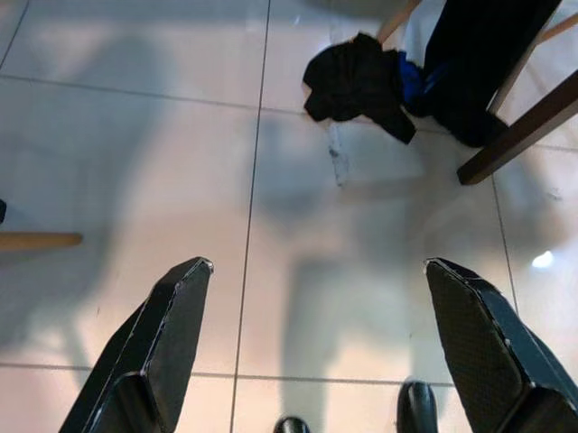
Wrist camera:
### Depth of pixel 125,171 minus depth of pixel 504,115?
-189 mm

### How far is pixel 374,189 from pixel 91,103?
687 mm

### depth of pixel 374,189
868 mm

